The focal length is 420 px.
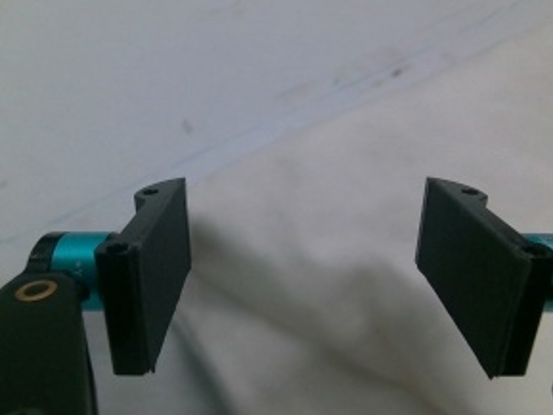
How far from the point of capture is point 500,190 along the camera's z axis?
0.502 ft

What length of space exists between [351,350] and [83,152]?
100 millimetres

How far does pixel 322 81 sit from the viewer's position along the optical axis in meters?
0.164

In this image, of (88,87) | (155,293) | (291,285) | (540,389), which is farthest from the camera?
(88,87)

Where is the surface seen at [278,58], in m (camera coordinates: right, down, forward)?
(0.001, -0.060, 0.166)

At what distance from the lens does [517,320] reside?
73 mm

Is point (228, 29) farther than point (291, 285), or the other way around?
point (228, 29)

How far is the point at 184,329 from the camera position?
0.356 ft

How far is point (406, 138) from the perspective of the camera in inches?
6.19

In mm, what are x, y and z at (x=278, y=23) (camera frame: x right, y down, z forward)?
(1, -79, 177)

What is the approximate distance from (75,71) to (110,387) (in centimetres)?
10.7

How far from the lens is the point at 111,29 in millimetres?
158

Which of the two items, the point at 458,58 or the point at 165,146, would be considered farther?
the point at 458,58

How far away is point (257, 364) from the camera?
0.108 metres

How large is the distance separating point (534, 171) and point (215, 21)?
0.140 metres

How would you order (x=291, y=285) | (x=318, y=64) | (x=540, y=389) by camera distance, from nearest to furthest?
(x=291, y=285) → (x=540, y=389) → (x=318, y=64)

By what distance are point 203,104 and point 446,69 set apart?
0.357 feet

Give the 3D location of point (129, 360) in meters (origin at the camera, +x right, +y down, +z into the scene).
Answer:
(-0.026, 0.027, 0.073)

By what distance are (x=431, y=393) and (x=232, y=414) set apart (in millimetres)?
53

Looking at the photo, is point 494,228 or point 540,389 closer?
point 494,228

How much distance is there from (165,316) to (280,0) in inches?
6.12

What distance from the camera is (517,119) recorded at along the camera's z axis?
0.174m

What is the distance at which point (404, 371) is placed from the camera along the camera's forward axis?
0.372 feet
